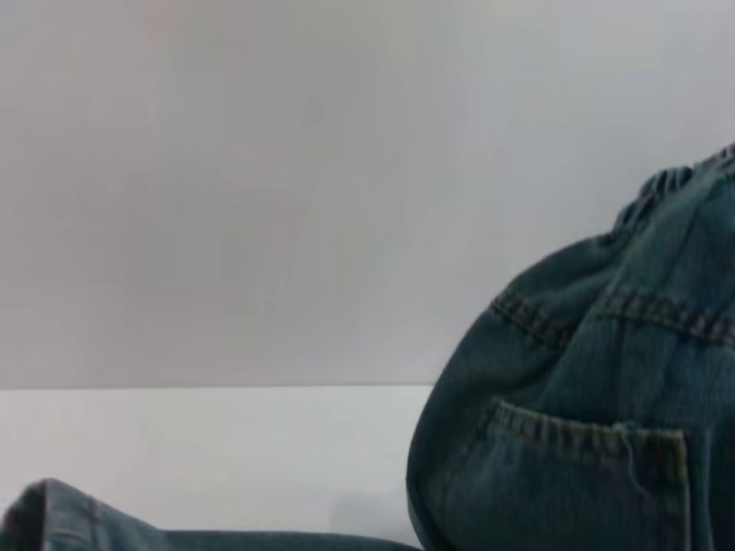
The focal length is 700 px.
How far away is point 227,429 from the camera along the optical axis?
0.424m

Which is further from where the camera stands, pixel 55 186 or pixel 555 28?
pixel 555 28

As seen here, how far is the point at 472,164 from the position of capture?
534 millimetres

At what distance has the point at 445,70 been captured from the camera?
1.533 ft

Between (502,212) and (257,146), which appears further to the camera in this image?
(502,212)

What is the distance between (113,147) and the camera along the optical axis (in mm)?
366

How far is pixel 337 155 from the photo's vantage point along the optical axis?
0.454 meters

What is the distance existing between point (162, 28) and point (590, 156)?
401 mm

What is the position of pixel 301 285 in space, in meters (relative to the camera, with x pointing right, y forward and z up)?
(-0.041, 0.493, -0.005)

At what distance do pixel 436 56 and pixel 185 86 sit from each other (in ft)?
0.563

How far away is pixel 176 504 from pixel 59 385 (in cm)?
12.2

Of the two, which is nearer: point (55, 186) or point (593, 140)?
point (55, 186)

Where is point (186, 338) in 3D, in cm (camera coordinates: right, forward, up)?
(-11.1, 44.8, -3.8)

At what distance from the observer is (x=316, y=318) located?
1.703 ft

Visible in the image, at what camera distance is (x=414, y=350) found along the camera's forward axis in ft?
2.014

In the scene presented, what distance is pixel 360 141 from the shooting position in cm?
46.0

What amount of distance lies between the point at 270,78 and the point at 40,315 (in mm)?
182

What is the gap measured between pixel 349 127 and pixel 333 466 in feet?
0.696

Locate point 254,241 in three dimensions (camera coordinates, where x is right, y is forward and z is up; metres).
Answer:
(-0.068, 0.449, 0.024)

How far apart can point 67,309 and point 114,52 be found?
0.141 metres

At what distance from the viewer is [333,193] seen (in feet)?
1.538
